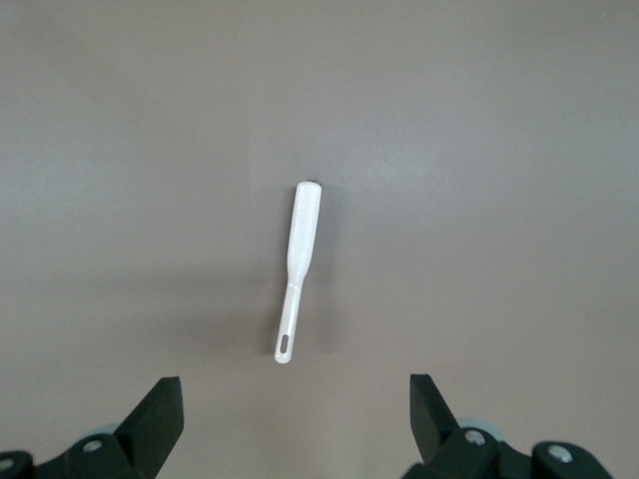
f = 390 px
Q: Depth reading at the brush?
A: Around 23.6 in.
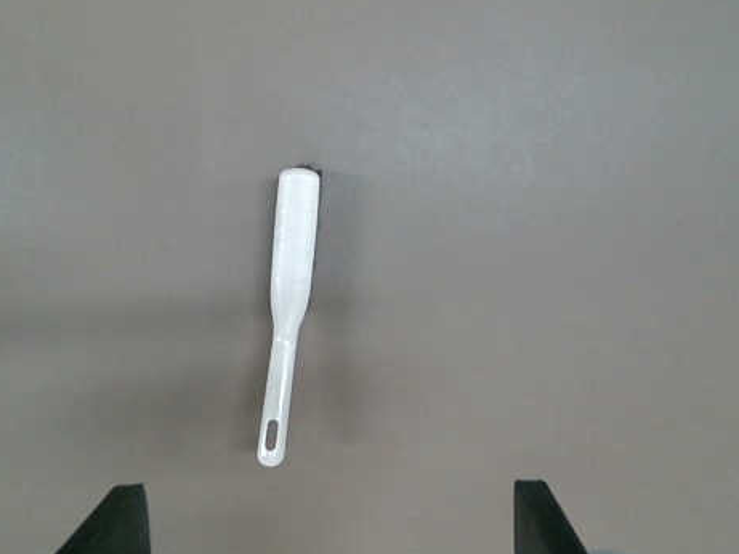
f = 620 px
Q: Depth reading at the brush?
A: Around 23.2 in.
